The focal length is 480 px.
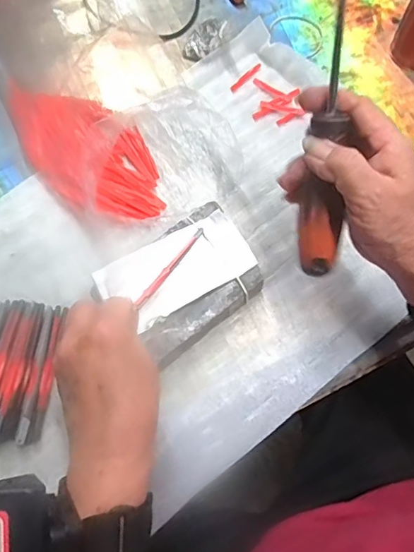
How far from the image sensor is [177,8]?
532 millimetres

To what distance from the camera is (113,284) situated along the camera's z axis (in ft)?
1.182

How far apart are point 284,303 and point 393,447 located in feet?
0.531

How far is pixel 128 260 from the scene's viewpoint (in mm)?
371

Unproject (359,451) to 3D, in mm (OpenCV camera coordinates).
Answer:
(136, 156, 439)

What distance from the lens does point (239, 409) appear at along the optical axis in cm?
36.8

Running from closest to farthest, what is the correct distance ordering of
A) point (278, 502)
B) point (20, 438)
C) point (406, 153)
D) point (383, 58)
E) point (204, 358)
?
point (406, 153) < point (20, 438) < point (204, 358) < point (278, 502) < point (383, 58)

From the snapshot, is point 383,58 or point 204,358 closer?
point 204,358

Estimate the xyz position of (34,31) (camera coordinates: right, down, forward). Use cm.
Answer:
(-16.6, -23.6, 44.7)

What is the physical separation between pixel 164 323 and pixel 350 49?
36.8 cm

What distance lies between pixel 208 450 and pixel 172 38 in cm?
42.3

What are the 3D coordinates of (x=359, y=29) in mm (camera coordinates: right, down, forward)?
(169, -274, 522)

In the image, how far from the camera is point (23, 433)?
35.9cm

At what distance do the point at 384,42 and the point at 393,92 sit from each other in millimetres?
76

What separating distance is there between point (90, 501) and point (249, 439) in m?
0.134

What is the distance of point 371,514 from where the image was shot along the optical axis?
0.338 m

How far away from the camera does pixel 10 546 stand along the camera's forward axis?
0.231m

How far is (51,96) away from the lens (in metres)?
0.468

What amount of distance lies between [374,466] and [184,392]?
0.620ft

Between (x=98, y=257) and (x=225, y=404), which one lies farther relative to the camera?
(x=98, y=257)

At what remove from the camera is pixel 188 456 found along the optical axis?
0.346 meters

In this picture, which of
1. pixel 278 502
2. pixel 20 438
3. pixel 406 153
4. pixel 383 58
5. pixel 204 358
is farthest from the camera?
pixel 383 58

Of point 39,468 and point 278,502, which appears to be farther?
point 278,502
